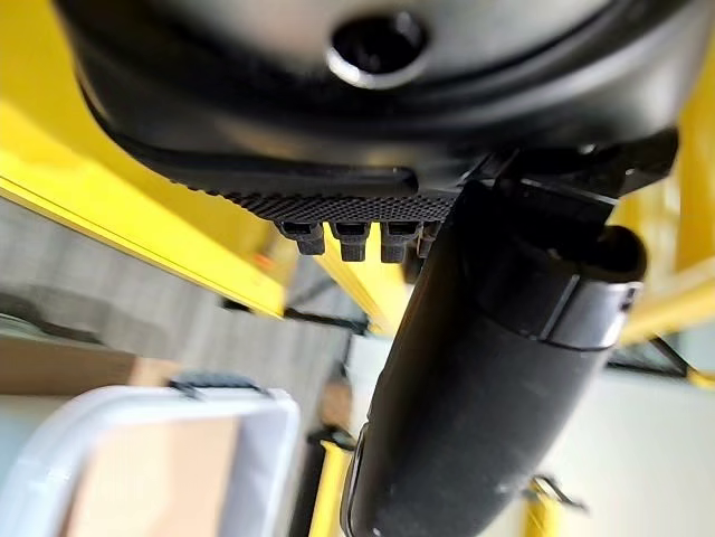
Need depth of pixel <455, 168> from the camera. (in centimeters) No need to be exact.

It's roughly 6cm from the lens.

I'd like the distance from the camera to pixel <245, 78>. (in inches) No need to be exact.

Around 2in.

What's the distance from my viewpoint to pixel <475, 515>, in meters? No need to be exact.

Maybe 0.08m.

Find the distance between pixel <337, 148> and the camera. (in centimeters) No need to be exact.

Maybe 5cm.

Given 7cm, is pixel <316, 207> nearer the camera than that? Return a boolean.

False

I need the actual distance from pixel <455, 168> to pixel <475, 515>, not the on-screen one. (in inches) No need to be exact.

Estimated: 3in.

